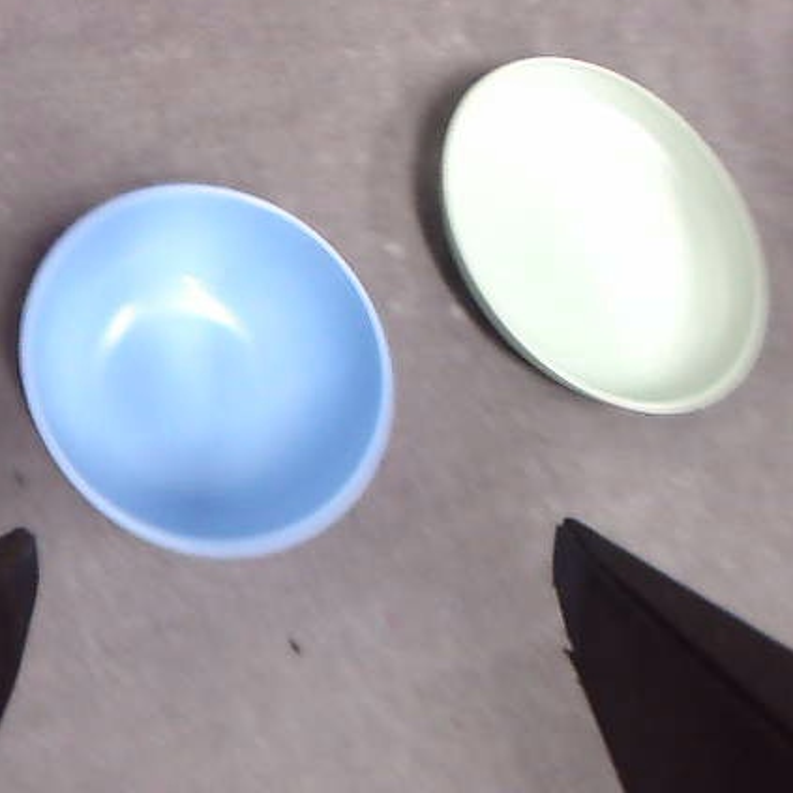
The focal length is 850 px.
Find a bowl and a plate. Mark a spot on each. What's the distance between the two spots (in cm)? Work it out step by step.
Bowl: at (207, 368), depth ≈ 35.1 cm
Plate: at (604, 231), depth ≈ 47.0 cm
Difference across the image ≈ 21.8 cm
Depth difference = 47.0 - 35.1 = 11.9 cm
Total distance = √(difference across the image² + depth difference²) = √(21.8² + 11.9²) = 24.8 cm
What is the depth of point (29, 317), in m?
0.288
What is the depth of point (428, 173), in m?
0.444
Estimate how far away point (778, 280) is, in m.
0.520
